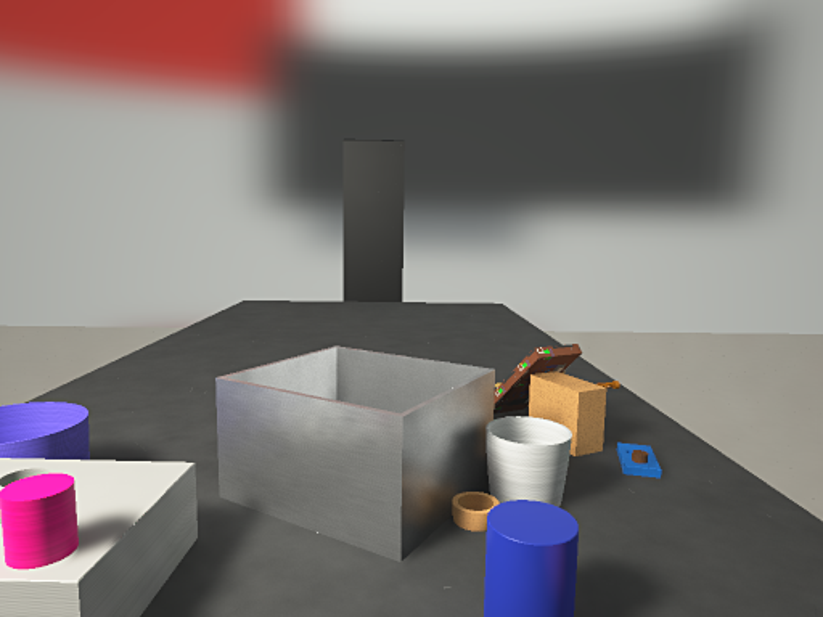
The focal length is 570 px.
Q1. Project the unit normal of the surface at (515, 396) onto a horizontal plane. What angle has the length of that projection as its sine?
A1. Approximately 43°.

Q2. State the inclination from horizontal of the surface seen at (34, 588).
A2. Approximately 88°.

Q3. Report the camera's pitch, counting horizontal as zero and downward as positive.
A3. Approximately 8°.

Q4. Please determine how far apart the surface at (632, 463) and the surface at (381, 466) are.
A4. Approximately 11.8 in.

